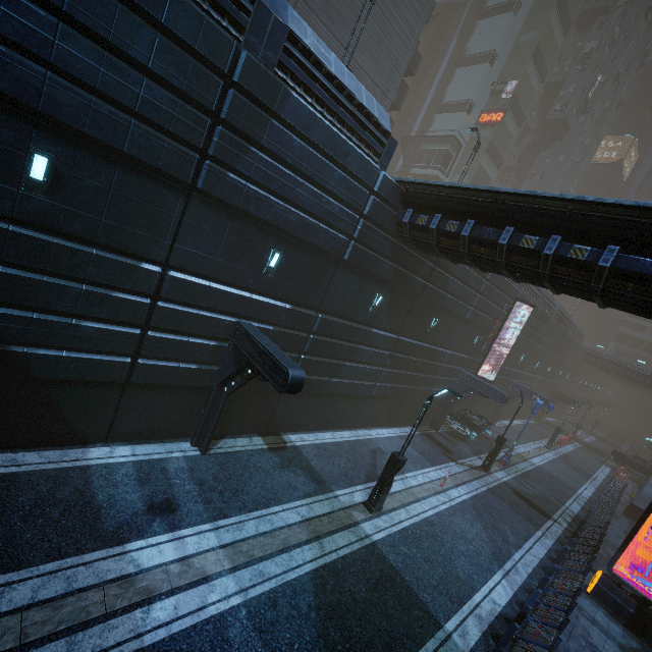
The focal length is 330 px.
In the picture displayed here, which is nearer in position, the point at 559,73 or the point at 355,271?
the point at 355,271

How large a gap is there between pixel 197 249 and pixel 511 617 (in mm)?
15220

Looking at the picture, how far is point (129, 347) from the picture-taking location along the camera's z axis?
368 inches

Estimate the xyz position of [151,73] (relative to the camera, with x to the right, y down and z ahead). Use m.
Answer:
(-3.94, -5.68, 7.35)

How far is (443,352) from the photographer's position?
69.3 feet

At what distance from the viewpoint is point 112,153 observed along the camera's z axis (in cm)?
761

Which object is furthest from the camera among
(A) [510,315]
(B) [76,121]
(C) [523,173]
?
(C) [523,173]

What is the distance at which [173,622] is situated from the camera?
6.68 m

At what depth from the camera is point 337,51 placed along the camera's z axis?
20516 mm

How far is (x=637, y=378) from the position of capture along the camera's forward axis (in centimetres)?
4403

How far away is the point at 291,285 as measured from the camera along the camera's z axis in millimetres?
12133

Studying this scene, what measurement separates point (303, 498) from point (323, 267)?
28.0 feet

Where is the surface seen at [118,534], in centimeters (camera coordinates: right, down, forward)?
(-500, 503, 786)

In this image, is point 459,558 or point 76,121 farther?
point 459,558

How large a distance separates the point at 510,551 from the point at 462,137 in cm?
4597

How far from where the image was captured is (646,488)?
75.8ft

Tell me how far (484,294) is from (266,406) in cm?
1593

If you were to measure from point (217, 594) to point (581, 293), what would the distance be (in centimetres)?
1277

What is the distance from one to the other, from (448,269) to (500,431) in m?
22.0

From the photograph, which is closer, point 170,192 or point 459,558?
point 170,192

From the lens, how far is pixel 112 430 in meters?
10.2

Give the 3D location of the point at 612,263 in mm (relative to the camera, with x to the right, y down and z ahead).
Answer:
(7326, -1601, 8328)

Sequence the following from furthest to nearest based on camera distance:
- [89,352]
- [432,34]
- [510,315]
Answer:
[432,34] → [510,315] → [89,352]
